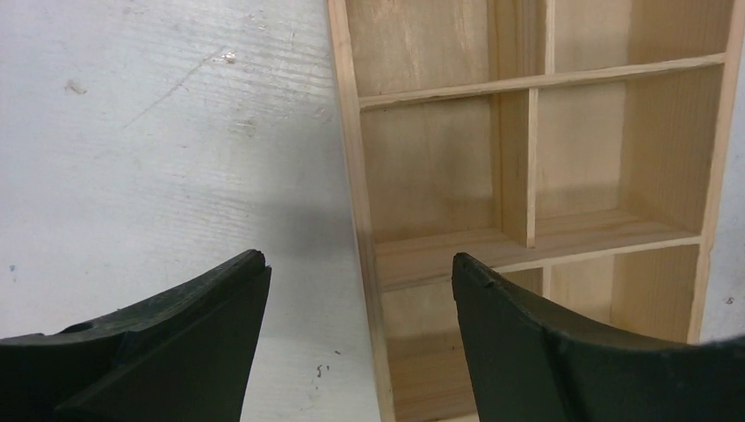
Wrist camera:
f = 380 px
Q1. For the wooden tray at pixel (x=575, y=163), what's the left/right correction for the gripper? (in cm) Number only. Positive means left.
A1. -11.8

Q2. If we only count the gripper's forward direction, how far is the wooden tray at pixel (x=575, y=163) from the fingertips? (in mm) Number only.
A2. 75

